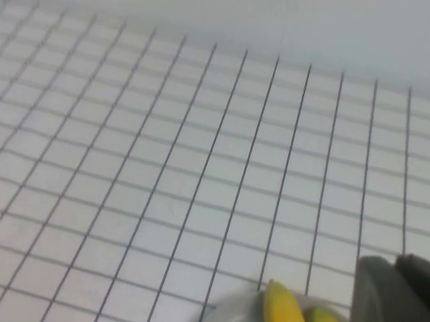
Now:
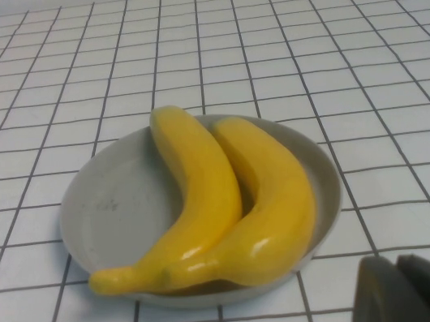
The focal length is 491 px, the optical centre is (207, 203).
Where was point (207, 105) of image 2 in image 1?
[315, 263]
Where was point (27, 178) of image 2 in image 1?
[156, 292]
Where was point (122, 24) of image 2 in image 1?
[264, 106]
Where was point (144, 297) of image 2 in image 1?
out of view
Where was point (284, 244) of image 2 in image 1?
out of view
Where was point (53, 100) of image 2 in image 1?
[189, 196]
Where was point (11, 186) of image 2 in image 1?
[143, 297]
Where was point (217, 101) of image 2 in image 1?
[322, 261]
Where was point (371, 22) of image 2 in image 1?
out of view
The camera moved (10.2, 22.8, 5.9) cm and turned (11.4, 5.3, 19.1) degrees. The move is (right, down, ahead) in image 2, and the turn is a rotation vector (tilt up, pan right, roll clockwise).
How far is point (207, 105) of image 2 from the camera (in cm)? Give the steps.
Same point in image 1: (315, 263)
Lens distortion: small
With the camera's turn undone = (315, 263) rotated by (-11.4, -5.3, -19.1) degrees = (302, 329)
Shift in y = 329 - 105 = 224 px
Pixels from centre = 329 - 203 = 126 px
Depth = (focal length * move down - pixels from centre * move ahead) / shift = (491 * 22.8 - 126 * 5.9) / 224 = (11194.8 - 743.4) / 224 = 10451.4 / 224 = 46.7 cm
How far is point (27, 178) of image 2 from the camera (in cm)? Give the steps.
Same point in image 1: (156, 292)
Lens distortion: small
With the camera's turn undone = (156, 292) rotated by (-11.4, -5.3, -19.1) degrees = (157, 419)
Shift in y = 419 - 178 = 241 px
Pixels from centre = 419 - 203 = 216 px
Depth = (focal length * move down - pixels from centre * move ahead) / shift = (491 * 22.8 - 216 * 5.9) / 241 = (11194.8 - 1274.4) / 241 = 9920.4 / 241 = 41.2 cm
